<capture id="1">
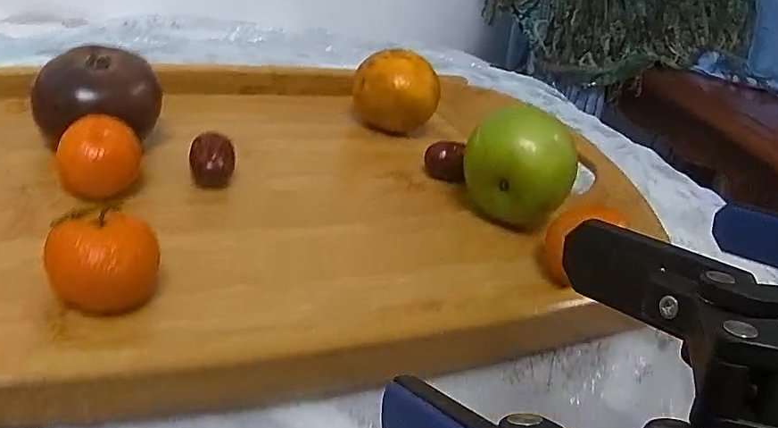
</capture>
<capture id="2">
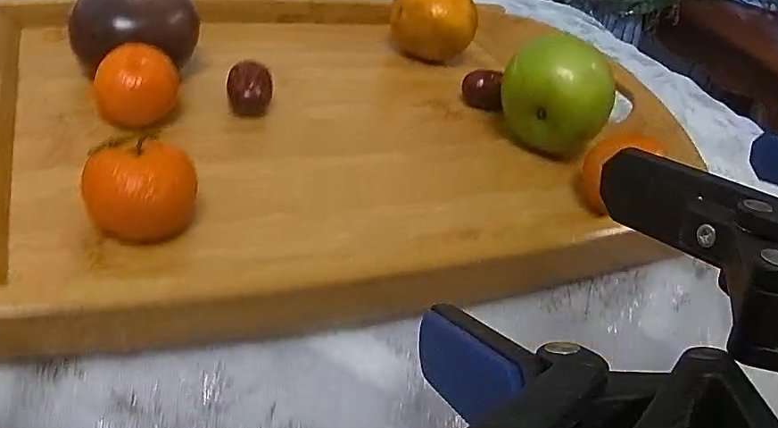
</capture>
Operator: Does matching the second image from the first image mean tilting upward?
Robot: No.
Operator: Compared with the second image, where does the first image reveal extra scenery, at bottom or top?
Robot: Top.
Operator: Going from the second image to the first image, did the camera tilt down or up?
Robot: Up.
